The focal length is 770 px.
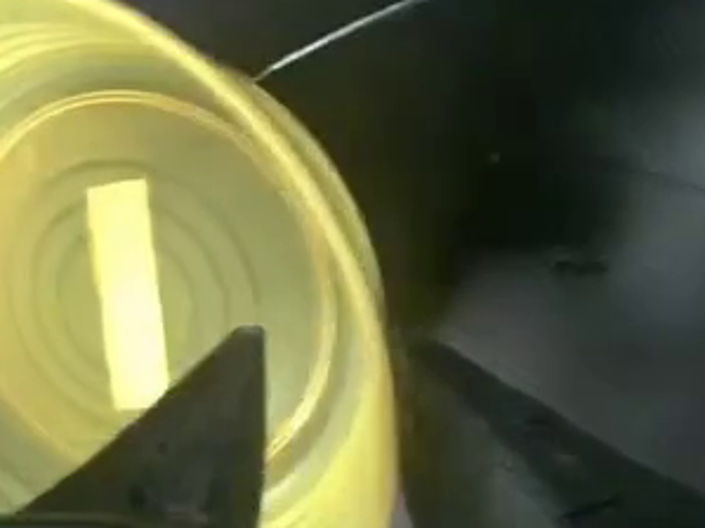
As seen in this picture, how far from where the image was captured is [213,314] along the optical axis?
0.137m

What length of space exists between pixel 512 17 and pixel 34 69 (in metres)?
0.079

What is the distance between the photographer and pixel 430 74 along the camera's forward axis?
4.83 inches

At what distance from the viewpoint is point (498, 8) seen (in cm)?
11.8

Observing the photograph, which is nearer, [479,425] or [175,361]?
[479,425]

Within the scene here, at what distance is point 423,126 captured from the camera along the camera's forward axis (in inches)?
4.92

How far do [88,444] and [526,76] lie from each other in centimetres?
10.5

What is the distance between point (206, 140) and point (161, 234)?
0.020 metres

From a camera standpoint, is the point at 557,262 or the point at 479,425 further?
the point at 557,262

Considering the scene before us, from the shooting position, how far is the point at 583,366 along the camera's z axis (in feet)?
0.416

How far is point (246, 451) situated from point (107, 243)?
7.1 centimetres

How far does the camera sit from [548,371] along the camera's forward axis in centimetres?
12.8

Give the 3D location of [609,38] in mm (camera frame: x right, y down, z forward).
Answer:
(37, -33, 116)

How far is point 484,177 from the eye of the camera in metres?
0.125

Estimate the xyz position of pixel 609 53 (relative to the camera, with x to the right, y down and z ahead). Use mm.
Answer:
(37, -31, 116)

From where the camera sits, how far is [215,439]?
7.1cm

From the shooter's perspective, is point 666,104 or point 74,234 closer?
point 666,104

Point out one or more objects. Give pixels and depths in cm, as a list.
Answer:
- yellow-green bowl (5, 338): 14.4 cm
